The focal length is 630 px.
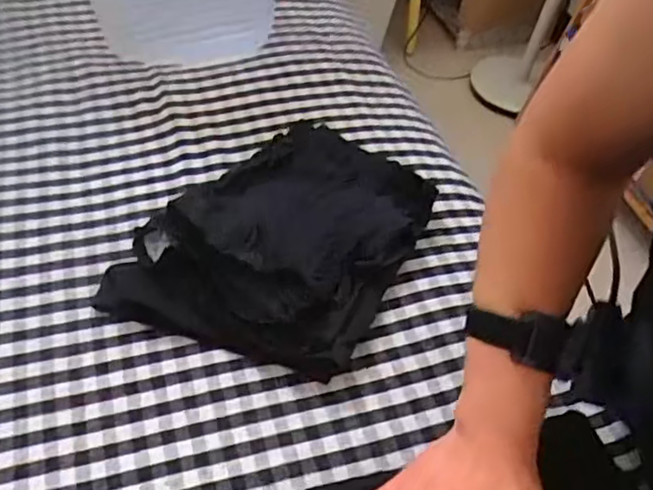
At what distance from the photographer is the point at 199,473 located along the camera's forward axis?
0.472 metres

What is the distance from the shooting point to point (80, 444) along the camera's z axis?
477 mm

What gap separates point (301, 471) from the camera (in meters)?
0.482

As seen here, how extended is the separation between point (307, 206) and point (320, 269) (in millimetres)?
76

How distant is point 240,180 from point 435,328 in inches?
9.28

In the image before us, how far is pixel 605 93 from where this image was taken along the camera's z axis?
1.210 feet

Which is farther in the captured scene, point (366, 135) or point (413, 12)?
point (413, 12)

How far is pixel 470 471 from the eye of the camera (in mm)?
430

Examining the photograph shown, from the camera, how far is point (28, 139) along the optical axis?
2.318 ft

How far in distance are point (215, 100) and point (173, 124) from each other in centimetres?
6.8

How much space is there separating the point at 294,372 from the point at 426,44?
2032mm

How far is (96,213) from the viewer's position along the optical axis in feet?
2.093

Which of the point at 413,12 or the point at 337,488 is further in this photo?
the point at 413,12

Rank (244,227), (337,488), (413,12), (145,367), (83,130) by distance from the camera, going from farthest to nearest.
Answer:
(413,12) > (83,130) > (244,227) > (145,367) > (337,488)

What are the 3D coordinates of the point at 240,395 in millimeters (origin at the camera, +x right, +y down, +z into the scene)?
(-71, 124, 516)

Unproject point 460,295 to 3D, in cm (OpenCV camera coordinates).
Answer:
(12.4, 4.7, 60.0)

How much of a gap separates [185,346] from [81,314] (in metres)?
0.102

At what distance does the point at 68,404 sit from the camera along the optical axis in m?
0.496

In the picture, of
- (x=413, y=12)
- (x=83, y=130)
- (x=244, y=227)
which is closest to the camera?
(x=244, y=227)

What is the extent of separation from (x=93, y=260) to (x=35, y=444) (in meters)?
0.186

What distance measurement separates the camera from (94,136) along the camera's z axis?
726mm

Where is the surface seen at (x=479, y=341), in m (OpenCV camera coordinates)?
(0.103, 0.066, 0.438)

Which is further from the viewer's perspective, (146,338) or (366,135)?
(366,135)
